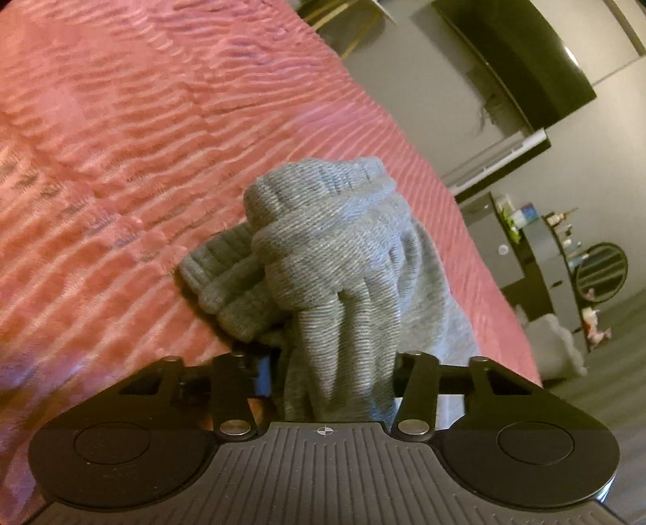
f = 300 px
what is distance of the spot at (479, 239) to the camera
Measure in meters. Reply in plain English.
The photo places the spot at (479, 239) at a depth of 1.35m.
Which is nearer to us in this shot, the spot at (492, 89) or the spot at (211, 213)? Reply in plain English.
Of the spot at (492, 89) and the spot at (211, 213), the lower depth value goes to the spot at (211, 213).
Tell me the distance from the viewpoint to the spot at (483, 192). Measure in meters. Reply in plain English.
The camera is separated from the spot at (483, 192) by 1.45m.
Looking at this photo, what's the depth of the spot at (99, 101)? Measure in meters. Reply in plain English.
Looking through the camera, the spot at (99, 101) is about 0.11m away.
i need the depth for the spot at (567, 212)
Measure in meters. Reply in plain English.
In camera coordinates, the spot at (567, 212) has a depth of 1.33m.
